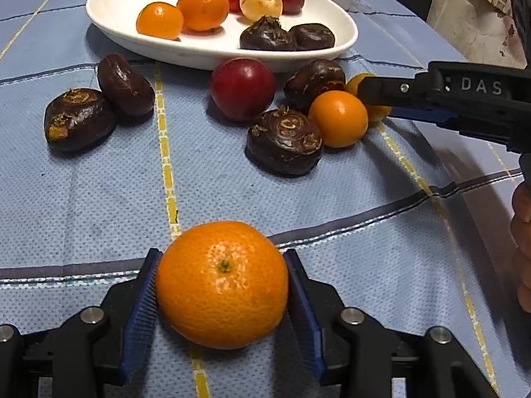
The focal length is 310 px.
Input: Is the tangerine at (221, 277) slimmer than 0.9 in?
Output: No.
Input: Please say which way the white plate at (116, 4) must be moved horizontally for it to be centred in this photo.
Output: Right.
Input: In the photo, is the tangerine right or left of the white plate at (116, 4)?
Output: Right.
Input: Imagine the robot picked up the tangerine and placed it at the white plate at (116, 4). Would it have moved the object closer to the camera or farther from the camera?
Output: Farther.
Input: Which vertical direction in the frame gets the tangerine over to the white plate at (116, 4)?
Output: Up.
